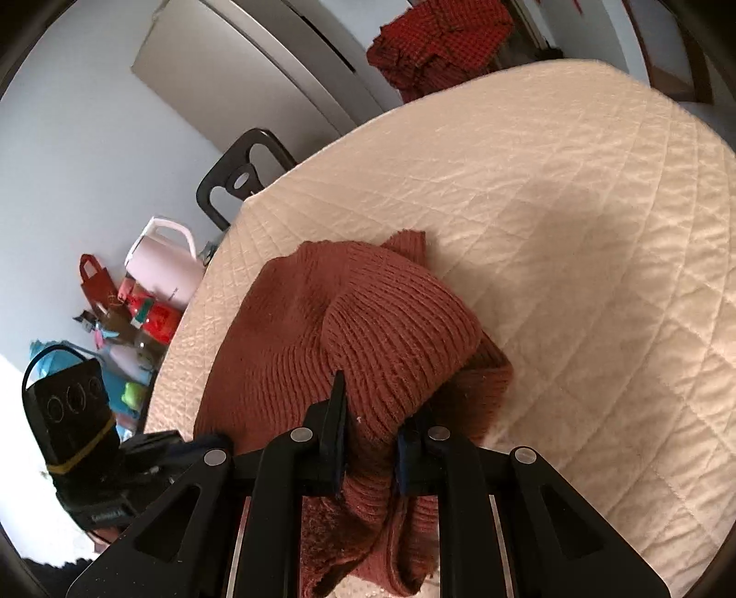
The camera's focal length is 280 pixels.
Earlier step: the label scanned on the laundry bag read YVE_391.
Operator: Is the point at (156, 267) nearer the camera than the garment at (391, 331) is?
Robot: no
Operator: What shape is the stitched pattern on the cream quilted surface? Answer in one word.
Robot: Diamond
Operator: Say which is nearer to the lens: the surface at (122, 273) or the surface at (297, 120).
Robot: the surface at (122, 273)
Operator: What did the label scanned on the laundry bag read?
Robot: YVE_391
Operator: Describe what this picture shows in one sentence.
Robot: A black gripper holds a bunched-up reddish-brown ribbed knit cloth over a cream quilted surface, with a black chair back, a pale pink pitcher-like item and other clutter in the background.
